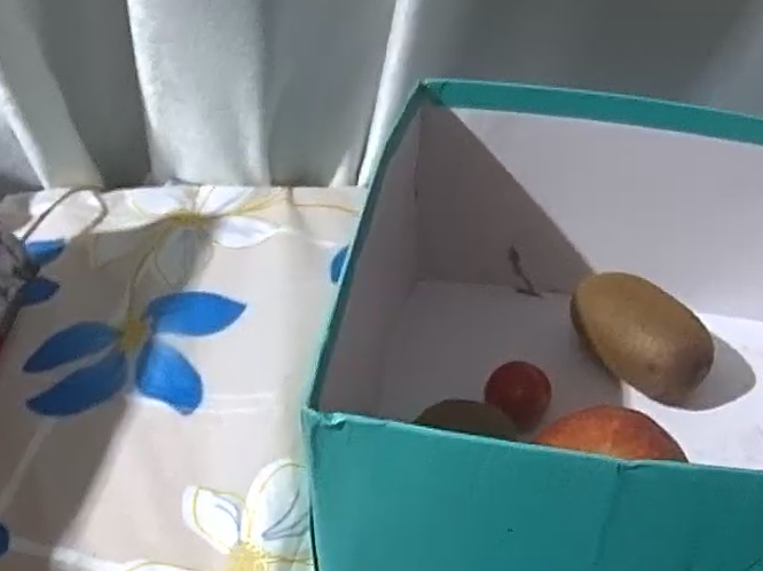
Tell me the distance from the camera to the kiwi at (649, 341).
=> 343 mm
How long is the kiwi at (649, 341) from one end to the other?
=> 69 mm
